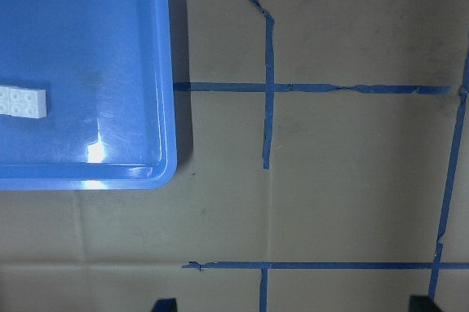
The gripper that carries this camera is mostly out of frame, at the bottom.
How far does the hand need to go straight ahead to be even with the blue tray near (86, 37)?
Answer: About 29.8 cm.
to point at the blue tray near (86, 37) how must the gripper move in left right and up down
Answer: 21.7 cm to the left / 17.7 cm up.
